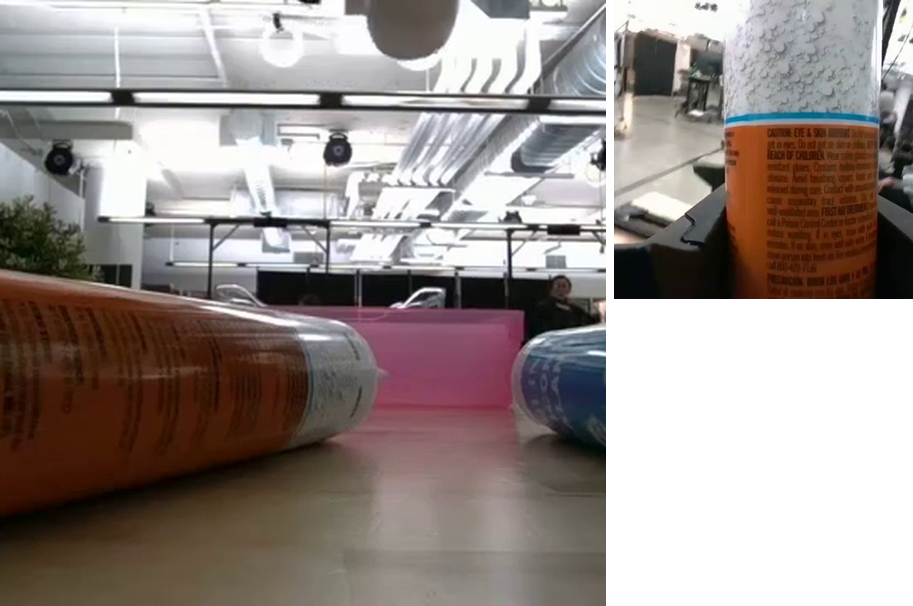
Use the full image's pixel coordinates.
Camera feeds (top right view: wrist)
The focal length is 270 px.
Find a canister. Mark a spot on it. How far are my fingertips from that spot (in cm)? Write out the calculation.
Where the fingertips would meet: at (803, 199), depth ~ 11.0 cm
Canister: at (802, 125), depth ~ 6.4 cm
Forward = object depth - fingertip depth = 6.4 - 11.0 = -4.6 cm
Right of the fingertips ~ -0.5 cm
Down from the fingertips ~ -2.5 cm
Distance = sqrt(forward**2 + right**2 + down**2) = sqrt((-4.6)**2 + (-0.5)**2 + (-2.5)**2) = 5.3 cm
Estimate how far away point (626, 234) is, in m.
0.579
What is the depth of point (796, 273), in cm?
6.4
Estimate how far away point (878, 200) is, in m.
0.085
